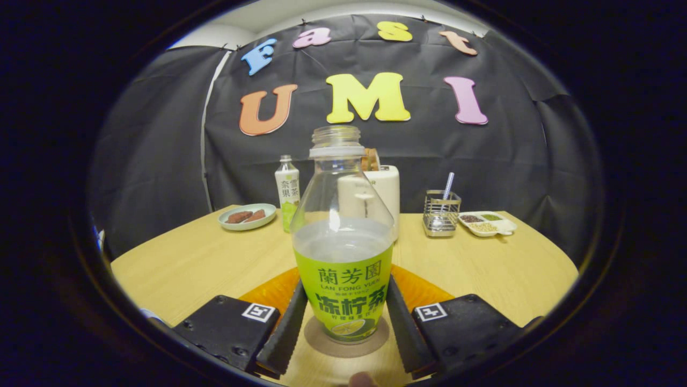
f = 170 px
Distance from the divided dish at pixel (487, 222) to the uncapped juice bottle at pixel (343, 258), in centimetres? 48.1
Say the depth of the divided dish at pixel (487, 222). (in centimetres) 36.0
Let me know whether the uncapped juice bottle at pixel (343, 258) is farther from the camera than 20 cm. No
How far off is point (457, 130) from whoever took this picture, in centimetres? 53.4
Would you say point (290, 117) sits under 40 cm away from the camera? No
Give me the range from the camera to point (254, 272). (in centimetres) 25.1
